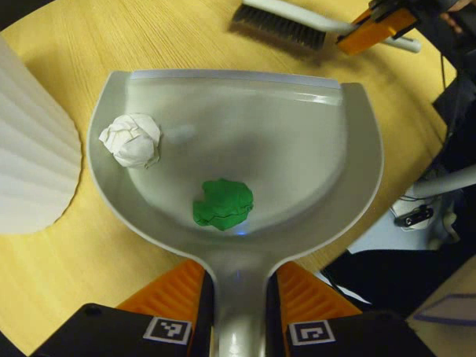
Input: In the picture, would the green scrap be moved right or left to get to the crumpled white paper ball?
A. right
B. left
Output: B
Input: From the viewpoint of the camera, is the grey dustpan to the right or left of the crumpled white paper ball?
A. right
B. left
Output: A
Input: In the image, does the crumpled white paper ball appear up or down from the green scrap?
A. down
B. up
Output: B
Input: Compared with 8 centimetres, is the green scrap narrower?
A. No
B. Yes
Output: B
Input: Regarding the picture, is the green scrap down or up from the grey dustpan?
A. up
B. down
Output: B
